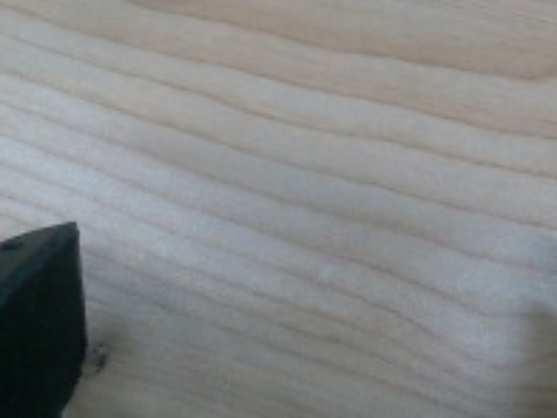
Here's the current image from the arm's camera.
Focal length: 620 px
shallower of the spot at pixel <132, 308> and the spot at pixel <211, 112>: spot at pixel <132, 308>
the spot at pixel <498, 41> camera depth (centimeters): 13.4
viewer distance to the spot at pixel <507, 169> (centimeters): 11.8
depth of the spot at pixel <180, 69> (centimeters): 13.1
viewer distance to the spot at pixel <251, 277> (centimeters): 10.8
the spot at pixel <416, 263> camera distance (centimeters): 10.9
